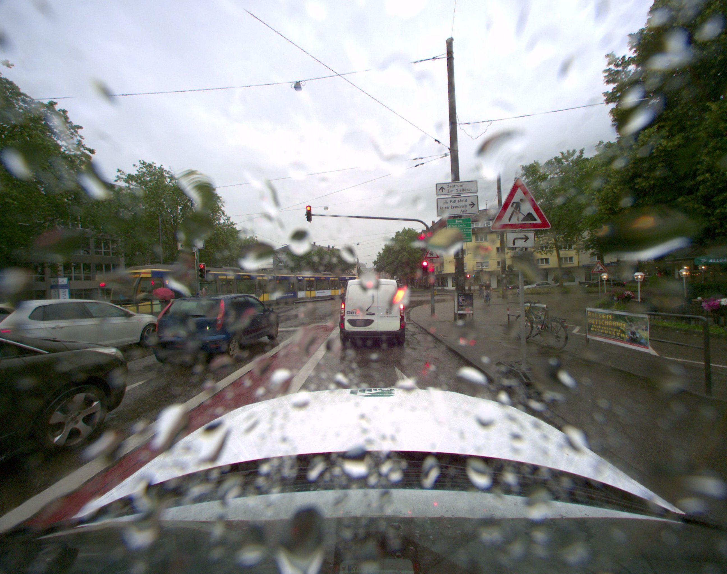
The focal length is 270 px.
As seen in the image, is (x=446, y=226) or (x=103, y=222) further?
(x=103, y=222)

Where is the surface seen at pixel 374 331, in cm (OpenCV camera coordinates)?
(14, 116, 688)

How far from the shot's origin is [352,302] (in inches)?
276

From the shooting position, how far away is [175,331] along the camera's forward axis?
17.9ft

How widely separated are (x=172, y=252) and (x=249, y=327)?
41706 mm

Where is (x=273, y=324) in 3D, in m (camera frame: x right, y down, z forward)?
(-2.87, 1.19, 8.23)

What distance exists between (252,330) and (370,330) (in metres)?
2.93

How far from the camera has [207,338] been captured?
18.0 feet

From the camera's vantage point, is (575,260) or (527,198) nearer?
(527,198)

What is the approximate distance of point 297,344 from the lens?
7.45m

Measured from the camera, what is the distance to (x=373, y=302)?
6945 mm

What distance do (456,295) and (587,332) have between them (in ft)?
20.5

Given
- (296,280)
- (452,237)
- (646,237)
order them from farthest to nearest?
(296,280) → (646,237) → (452,237)

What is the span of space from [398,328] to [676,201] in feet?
53.1

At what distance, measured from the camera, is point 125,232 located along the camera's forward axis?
38871 mm

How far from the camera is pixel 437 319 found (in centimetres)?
1273

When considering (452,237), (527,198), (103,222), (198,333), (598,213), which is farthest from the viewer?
(103,222)

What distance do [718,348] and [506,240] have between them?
8.72 metres

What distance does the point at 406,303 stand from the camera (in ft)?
23.0

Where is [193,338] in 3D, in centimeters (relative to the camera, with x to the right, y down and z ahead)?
(-353, 107, 548)

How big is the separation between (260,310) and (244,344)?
1.96 m

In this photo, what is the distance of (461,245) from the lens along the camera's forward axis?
1159 cm
